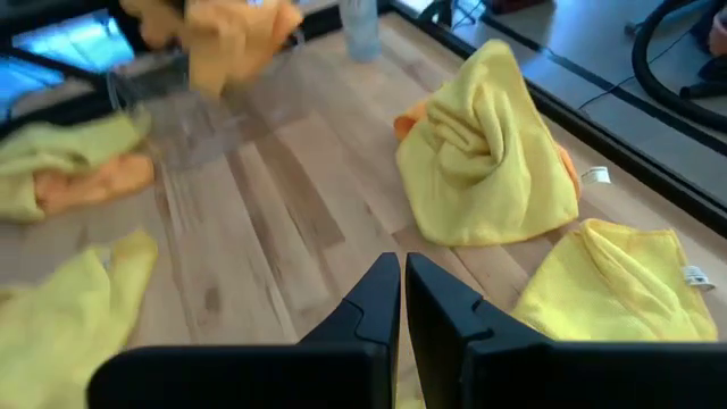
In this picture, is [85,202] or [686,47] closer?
[85,202]

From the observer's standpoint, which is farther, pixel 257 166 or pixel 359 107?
pixel 359 107

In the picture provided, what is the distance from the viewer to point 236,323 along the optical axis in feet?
1.194

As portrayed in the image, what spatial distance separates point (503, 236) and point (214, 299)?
1.013 ft

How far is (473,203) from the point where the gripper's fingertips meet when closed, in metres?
0.285

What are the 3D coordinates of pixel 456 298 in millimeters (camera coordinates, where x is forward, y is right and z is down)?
(75, 18, 19)

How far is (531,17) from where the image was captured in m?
2.404

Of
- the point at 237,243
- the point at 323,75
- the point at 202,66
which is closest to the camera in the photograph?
the point at 237,243

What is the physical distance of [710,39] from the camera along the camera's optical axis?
1.845m

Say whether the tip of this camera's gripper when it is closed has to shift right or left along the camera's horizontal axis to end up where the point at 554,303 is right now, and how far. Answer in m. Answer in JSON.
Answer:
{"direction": "right", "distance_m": 0.151}

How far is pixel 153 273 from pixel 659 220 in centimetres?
54.9

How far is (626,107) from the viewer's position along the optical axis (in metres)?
1.765

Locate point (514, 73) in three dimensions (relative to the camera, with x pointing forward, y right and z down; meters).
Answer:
(0.412, 0.161, -0.149)

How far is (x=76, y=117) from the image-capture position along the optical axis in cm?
61.6

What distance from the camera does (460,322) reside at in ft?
0.215

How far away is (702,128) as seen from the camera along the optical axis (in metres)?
1.624

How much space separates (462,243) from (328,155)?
22.2 centimetres

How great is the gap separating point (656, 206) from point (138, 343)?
1.816ft

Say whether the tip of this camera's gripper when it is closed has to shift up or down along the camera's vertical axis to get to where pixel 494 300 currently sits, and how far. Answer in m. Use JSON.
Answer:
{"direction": "down", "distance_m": 0.071}

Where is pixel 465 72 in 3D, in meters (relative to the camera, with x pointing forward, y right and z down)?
(0.414, 0.107, -0.151)

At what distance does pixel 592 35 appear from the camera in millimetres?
2196

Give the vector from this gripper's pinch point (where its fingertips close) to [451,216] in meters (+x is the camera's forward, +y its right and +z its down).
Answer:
(0.287, 0.077, -0.007)

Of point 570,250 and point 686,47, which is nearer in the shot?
point 570,250

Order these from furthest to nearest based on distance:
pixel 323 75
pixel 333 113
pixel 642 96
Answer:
pixel 642 96, pixel 323 75, pixel 333 113

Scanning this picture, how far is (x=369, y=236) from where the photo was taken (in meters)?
0.411

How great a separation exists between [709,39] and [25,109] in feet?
8.852

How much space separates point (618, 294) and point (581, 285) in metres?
0.029
